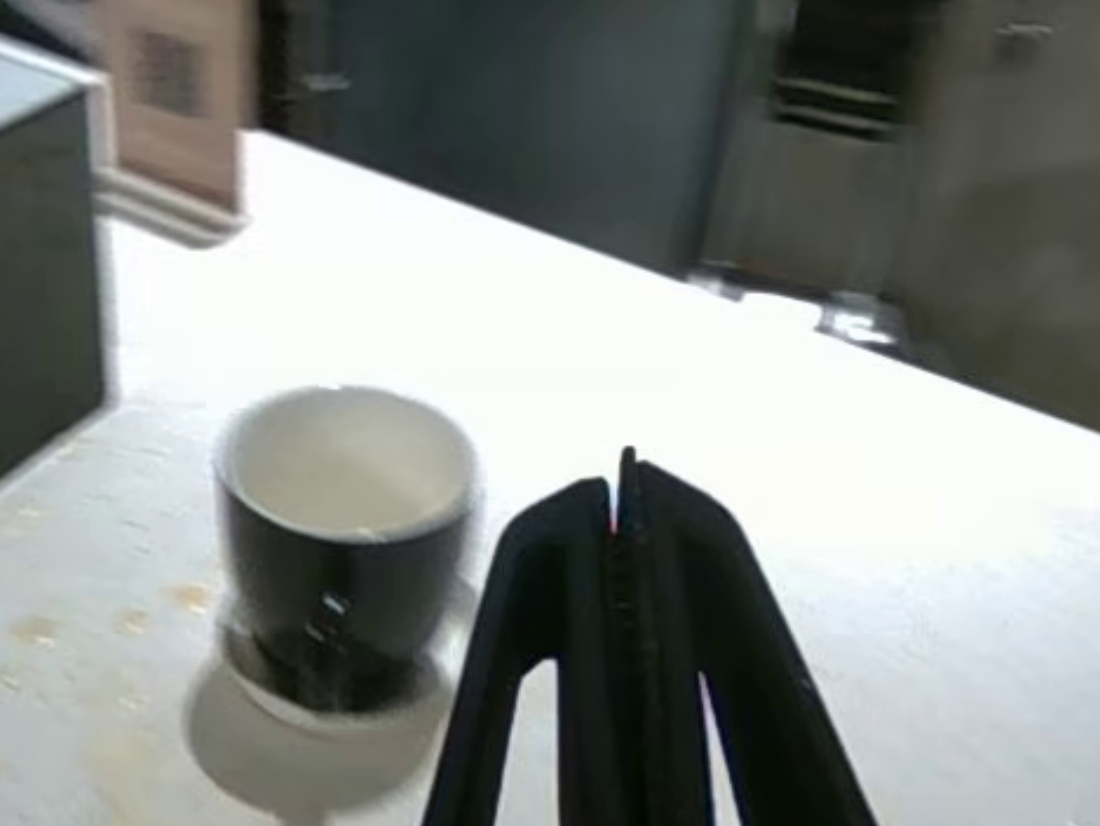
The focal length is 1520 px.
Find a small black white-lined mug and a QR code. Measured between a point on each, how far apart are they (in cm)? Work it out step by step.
Small black white-lined mug: pixel (348, 468), depth: about 53.9 cm
QR code: pixel (170, 64), depth: about 79.7 cm
Offset across the image: about 26.2 cm
Depth offset = 79.7 - 53.9 = 25.8 cm
Straight-line distance = sqrt(offset across the image^2 + depth offset^2) = sqrt(26.2^2 + 25.8^2) = 36.8 cm
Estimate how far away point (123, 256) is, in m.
0.80
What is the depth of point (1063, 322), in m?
1.90
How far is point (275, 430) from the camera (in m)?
0.54
